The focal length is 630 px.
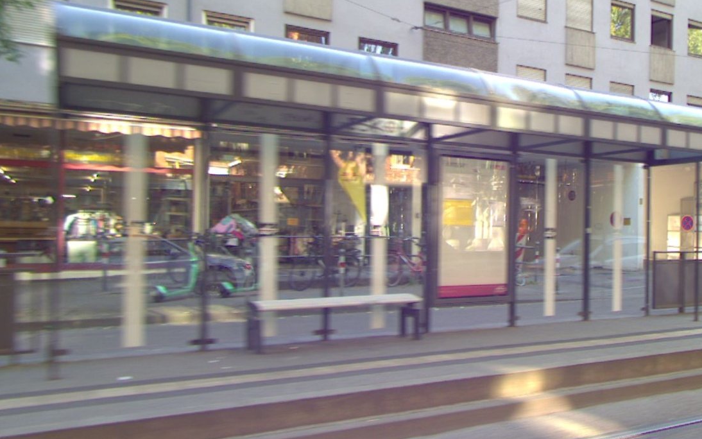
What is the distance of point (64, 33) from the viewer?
195 inches

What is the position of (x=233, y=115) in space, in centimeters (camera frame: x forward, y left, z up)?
(675, 118, 103)

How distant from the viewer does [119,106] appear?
20.7 feet

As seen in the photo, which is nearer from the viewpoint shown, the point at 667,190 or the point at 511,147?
the point at 511,147

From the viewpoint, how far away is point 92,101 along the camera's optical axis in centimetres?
627

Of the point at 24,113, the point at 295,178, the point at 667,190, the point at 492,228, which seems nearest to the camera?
the point at 492,228

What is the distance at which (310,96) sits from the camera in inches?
224

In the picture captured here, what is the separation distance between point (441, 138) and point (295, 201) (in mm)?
11248

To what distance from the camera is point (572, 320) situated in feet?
26.3

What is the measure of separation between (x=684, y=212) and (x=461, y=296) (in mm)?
20114

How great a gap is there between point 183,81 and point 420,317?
12.6ft

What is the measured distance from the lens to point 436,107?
241 inches

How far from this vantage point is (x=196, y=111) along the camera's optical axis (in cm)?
657

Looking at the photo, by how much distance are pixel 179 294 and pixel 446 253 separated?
237 inches

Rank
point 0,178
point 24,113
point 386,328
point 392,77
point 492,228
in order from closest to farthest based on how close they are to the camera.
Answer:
point 392,77 → point 386,328 → point 492,228 → point 24,113 → point 0,178

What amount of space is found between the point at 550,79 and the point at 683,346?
3274 millimetres

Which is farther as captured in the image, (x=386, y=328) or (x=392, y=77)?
(x=386, y=328)

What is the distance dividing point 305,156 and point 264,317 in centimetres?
1426

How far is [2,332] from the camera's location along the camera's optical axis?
235 inches

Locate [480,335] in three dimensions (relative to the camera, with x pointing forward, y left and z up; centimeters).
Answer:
(701, -147, -126)

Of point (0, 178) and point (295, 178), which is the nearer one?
point (295, 178)

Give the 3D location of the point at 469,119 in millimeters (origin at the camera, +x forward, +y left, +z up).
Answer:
(6303, -1205, 972)

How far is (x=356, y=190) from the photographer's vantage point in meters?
16.8
